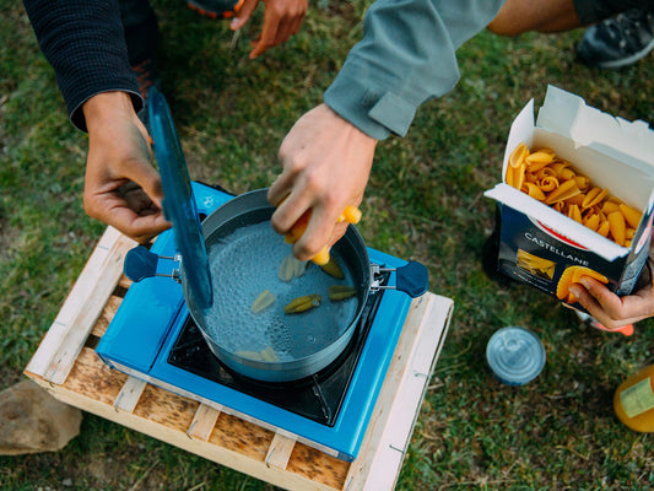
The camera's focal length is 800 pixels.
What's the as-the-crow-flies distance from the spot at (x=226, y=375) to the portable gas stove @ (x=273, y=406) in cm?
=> 6.6 cm
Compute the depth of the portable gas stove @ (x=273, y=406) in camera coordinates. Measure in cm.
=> 91.6 cm
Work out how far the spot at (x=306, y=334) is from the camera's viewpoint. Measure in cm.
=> 91.1 cm
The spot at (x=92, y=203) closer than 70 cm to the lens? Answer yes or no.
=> no
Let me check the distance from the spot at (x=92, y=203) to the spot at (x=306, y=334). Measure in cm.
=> 28.2 cm
